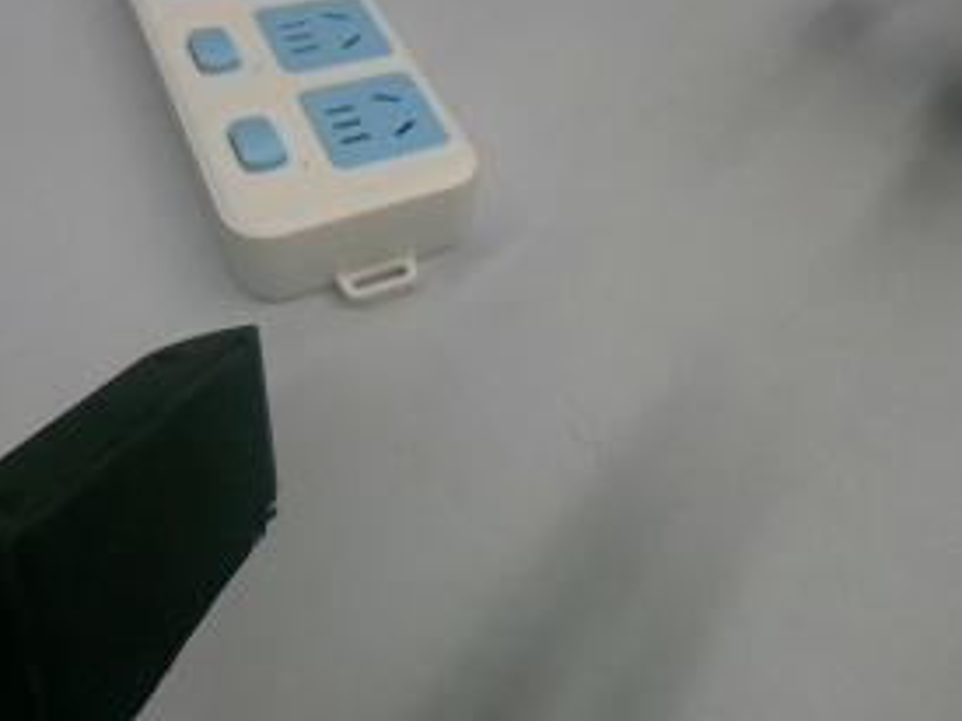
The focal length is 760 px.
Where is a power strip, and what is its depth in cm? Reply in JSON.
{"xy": [337, 159], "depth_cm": 20.4}
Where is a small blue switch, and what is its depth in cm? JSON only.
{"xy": [253, 134], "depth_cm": 20.2}
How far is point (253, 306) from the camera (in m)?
0.207
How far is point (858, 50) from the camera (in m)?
0.338
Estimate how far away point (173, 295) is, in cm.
20.5
